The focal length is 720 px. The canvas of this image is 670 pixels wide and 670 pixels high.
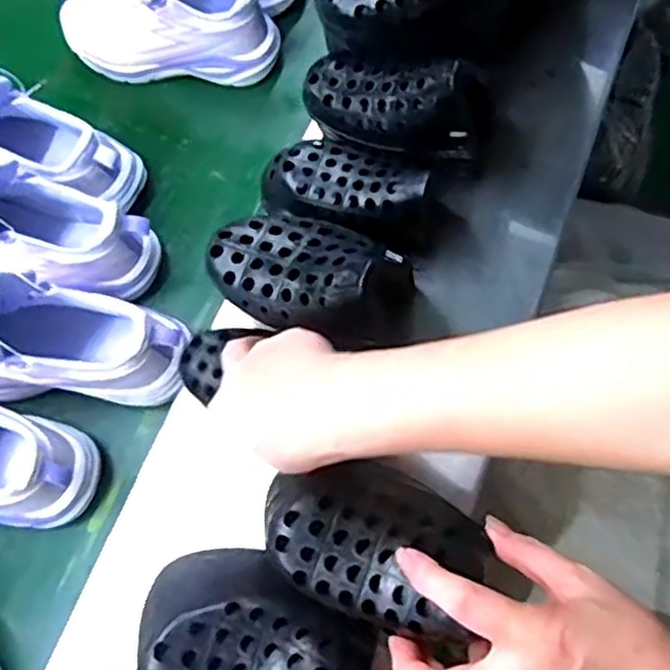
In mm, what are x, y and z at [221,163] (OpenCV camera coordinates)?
(-102, -154, 650)

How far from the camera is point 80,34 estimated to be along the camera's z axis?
67.0cm

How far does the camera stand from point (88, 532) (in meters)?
0.562

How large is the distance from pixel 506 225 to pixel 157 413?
0.321 metres

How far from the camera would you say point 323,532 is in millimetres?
387

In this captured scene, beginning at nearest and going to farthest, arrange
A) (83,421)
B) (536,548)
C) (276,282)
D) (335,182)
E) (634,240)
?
(536,548) < (276,282) < (335,182) < (83,421) < (634,240)

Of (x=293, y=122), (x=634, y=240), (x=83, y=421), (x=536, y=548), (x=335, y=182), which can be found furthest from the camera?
(x=634, y=240)

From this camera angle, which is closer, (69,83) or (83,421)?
(83,421)

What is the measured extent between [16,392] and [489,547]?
38.7cm

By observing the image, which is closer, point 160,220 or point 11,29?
point 160,220

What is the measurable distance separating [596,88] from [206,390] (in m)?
0.437

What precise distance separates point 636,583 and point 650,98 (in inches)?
28.91

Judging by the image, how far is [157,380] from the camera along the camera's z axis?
0.549 meters

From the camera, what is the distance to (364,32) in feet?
1.728

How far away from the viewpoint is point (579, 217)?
116.6 centimetres

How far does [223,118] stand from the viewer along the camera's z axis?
0.668 m

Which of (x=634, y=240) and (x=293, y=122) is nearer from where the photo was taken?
(x=293, y=122)

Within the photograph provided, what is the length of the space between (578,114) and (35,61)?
525 millimetres

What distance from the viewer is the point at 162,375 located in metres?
0.548

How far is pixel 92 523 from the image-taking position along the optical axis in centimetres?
56.3

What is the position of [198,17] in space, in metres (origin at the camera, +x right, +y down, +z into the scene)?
(-0.116, -0.271, 0.611)

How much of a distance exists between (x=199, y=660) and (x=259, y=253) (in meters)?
0.235

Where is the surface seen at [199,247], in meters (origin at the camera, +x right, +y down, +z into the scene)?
(-0.117, -0.077, 0.631)
